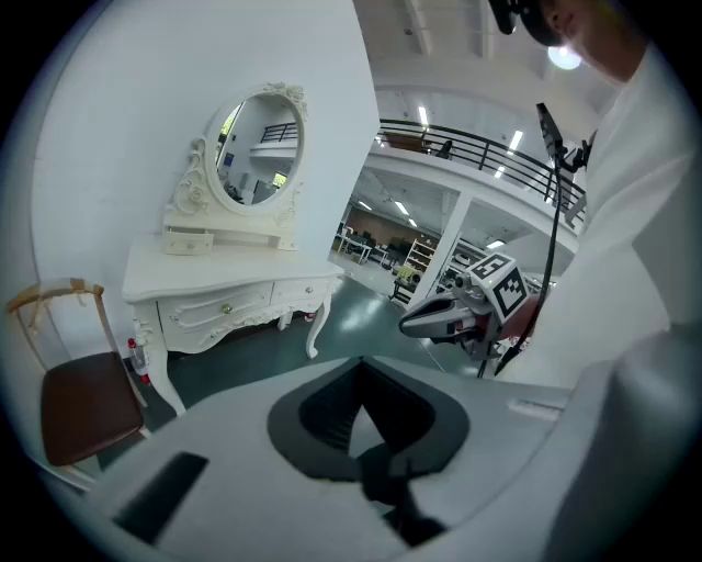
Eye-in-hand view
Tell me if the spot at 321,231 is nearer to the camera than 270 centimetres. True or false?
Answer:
true
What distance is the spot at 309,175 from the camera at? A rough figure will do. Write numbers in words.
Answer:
ninety-five centimetres
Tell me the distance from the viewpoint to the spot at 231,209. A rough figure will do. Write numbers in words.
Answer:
sixty-six centimetres
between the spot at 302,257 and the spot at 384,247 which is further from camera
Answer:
the spot at 384,247
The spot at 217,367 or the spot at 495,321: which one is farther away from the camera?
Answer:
the spot at 217,367
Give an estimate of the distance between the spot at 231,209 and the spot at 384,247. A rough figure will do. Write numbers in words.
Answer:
five hundred seventy centimetres
